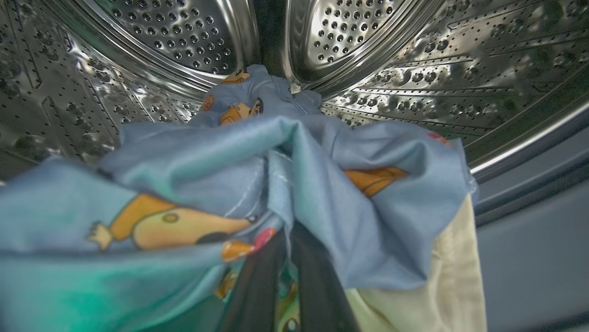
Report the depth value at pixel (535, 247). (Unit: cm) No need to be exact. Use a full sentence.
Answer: The range from the camera to pixel (535, 247) is 10 centimetres.
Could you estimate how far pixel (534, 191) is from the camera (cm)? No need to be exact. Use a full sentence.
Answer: Pixel (534, 191) appears at a camera distance of 11 centimetres.
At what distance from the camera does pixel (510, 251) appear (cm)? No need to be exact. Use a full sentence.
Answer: Pixel (510, 251) lies at roughly 10 centimetres from the camera.
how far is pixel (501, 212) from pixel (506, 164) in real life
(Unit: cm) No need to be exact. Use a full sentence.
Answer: The distance separating pixel (506, 164) and pixel (501, 212) is roughly 3 centimetres.
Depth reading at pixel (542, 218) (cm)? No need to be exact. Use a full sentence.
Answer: Relative to the camera, pixel (542, 218) sits at a depth of 10 centimetres.
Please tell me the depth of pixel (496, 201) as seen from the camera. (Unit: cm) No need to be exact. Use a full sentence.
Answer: Pixel (496, 201) is at a depth of 12 centimetres.
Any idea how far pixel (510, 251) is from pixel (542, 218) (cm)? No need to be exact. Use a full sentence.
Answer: The Euclidean distance from pixel (510, 251) to pixel (542, 218) measures 2 centimetres.
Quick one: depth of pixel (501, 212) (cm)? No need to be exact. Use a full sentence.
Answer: The distance between the lens and pixel (501, 212) is 11 centimetres.
